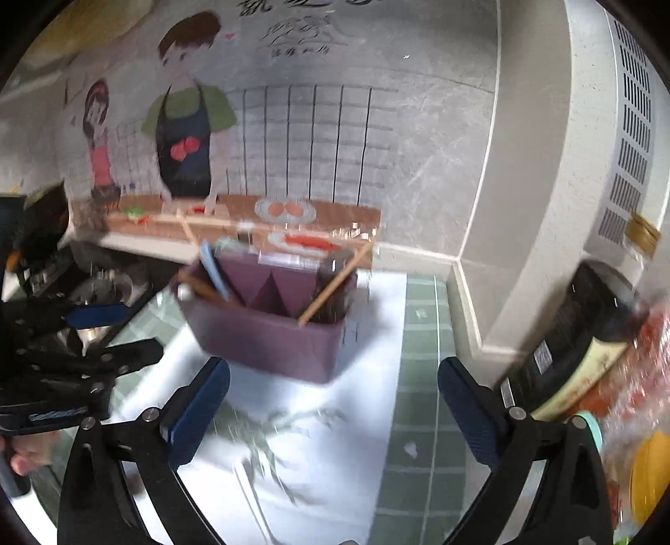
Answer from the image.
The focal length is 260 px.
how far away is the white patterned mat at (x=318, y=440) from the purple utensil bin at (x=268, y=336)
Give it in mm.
I'd say 118 millimeters.

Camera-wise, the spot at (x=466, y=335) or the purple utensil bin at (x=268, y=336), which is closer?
The nearer one is the purple utensil bin at (x=268, y=336).

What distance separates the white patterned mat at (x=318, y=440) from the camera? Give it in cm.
22.5 centimeters, roughly.

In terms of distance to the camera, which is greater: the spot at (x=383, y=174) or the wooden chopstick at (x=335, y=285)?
The spot at (x=383, y=174) sits farther back.

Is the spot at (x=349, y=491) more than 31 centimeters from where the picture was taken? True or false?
False

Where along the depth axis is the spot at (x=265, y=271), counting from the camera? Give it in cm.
About 28.6 centimeters.

